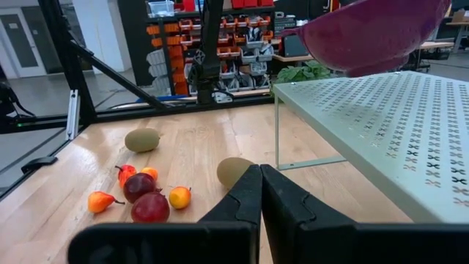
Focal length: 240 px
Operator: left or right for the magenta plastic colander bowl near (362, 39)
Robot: The magenta plastic colander bowl near (362, 39) is positioned to the gripper's right.
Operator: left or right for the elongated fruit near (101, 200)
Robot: The elongated fruit near (101, 200) is positioned to the gripper's left.
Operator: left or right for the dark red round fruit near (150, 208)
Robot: The dark red round fruit near (150, 208) is positioned to the gripper's left.
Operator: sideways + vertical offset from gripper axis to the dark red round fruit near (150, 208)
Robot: To center the dark red round fruit near (150, 208) on the tool axis, the gripper moves 11.7 centimeters left and 13.7 centimeters down.
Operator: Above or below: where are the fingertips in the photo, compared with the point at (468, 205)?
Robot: The fingertips appear above the point at (468, 205) in the photo.
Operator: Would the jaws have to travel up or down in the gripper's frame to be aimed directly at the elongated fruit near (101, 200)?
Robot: To aim directly at the elongated fruit near (101, 200), the end effector must shift, in its own frame, down.
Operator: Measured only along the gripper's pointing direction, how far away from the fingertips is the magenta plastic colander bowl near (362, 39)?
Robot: Ignoring sideways offset, the magenta plastic colander bowl near (362, 39) is ahead of the fingertips along the approach axis by 13.0 centimeters.
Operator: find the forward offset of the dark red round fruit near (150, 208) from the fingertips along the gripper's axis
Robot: Along where the gripper points, the separation between its tips and the dark red round fruit near (150, 208) is 14.8 centimeters.
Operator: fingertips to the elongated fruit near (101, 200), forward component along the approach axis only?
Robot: The approach depth from the fingertips to the elongated fruit near (101, 200) is about 19.3 centimeters.
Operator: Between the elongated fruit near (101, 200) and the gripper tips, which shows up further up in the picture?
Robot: In the picture, the gripper tips appear further up.
